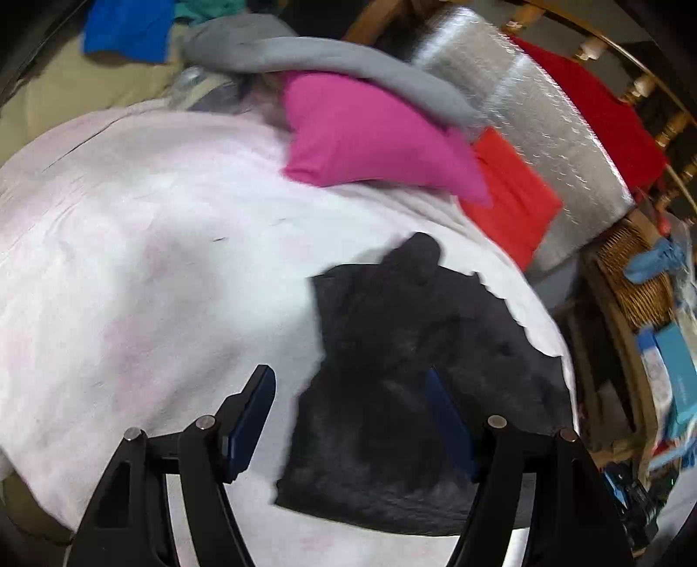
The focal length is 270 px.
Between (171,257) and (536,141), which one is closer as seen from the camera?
(171,257)

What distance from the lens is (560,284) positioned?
939 mm

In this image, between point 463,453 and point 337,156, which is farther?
point 337,156

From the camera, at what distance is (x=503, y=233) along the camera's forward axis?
69.5cm

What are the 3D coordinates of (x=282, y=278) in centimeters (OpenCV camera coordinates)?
(-5.8, -1.9, 23.3)

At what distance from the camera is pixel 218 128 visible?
0.31 metres

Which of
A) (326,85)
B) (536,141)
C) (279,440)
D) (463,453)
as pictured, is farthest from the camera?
(536,141)

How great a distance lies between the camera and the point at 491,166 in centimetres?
69.5

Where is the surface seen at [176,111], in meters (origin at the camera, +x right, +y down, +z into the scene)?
(-0.277, -0.302, 0.285)

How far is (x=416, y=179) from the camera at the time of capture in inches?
15.09

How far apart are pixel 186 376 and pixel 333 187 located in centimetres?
30.8

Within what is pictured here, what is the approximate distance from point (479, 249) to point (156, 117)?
683 mm

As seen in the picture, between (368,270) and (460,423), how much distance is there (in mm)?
192

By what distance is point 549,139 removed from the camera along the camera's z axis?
0.61 m

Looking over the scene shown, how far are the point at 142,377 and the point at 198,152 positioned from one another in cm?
27.8

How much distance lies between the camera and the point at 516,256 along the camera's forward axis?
72.1 cm

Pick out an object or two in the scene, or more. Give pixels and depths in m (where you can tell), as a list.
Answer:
- grey garment [327,60]
- silver quilted cover [536,117]: 0.586 m
- wicker basket [643,304]
- blue garment [126,31]
- red cloth [597,114]

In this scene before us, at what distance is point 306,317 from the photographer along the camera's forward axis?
22.6 cm
